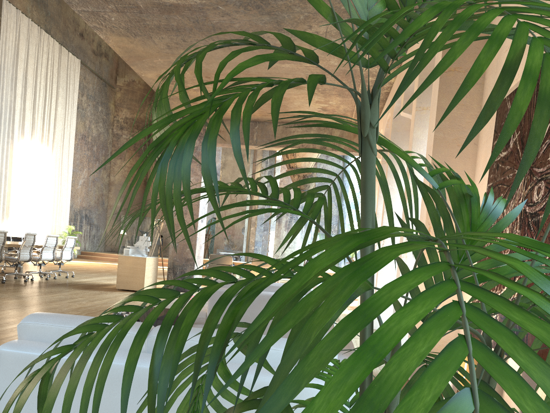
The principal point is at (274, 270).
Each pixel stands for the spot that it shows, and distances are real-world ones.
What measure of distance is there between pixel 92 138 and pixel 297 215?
10534 mm

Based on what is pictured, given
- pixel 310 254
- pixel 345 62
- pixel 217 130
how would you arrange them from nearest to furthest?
1. pixel 310 254
2. pixel 217 130
3. pixel 345 62

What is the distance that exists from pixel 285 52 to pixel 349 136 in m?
9.54

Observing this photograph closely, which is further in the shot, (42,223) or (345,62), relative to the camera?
(42,223)

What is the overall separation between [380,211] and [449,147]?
160 inches

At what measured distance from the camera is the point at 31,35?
1719cm

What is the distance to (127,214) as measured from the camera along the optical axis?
674mm

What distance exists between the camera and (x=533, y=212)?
2.74m

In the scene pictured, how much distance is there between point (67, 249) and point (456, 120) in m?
9.98

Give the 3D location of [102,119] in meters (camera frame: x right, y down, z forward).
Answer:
(-8.54, -7.47, 23.43)

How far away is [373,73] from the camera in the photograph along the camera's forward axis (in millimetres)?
7085

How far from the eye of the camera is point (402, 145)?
7196mm

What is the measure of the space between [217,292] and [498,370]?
15.6 feet

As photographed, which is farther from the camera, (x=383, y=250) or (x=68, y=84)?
(x=68, y=84)

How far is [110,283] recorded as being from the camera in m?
11.0

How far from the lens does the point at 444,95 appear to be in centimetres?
414

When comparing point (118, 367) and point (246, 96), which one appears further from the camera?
point (118, 367)

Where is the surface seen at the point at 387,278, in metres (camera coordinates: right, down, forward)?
(1.73, 0.13, 7.27)

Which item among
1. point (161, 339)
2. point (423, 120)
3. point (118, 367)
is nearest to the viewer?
point (161, 339)

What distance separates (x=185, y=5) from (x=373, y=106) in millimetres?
5796

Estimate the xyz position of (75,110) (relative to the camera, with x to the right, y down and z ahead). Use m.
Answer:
(-8.72, -6.98, 20.62)

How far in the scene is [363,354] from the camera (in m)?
0.29

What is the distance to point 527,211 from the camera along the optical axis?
9.24 feet
